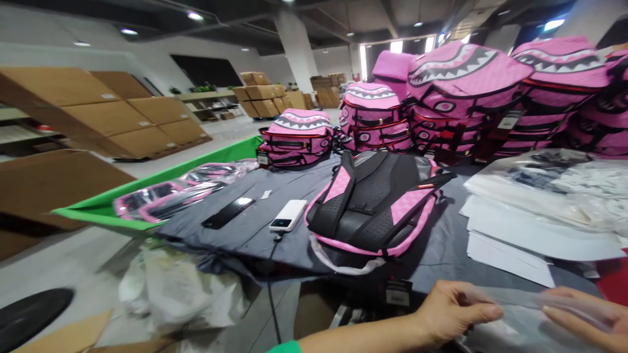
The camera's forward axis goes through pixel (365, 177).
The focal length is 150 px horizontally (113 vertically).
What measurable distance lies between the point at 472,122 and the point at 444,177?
428mm

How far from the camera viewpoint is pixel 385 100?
2.662 feet

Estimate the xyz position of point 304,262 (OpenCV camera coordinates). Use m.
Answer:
(-0.158, 0.294, 0.401)

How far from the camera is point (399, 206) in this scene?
35.9cm

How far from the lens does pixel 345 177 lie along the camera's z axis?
461mm

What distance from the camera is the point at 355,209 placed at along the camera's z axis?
0.389 metres

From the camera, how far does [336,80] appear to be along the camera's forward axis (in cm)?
582.9

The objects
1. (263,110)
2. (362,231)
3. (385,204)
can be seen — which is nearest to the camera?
(362,231)

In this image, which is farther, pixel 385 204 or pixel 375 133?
pixel 375 133

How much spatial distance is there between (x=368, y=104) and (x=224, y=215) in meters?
0.874

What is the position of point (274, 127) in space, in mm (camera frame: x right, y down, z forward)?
(-497, -360, 839)

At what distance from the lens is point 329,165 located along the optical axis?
831 millimetres

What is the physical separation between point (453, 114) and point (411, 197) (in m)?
0.547

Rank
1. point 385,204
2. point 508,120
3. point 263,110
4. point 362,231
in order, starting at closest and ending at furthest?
point 362,231 → point 385,204 → point 508,120 → point 263,110

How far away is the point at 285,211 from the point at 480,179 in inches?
30.37

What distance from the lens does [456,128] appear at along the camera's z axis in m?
0.668

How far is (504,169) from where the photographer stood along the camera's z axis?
720 millimetres

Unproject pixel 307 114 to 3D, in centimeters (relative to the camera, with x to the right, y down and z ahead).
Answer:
(-35.6, -51.5, 94.0)

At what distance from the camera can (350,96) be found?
814 millimetres

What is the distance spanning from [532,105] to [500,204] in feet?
1.751

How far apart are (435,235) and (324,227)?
12.18 inches

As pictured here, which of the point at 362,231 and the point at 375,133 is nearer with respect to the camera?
the point at 362,231
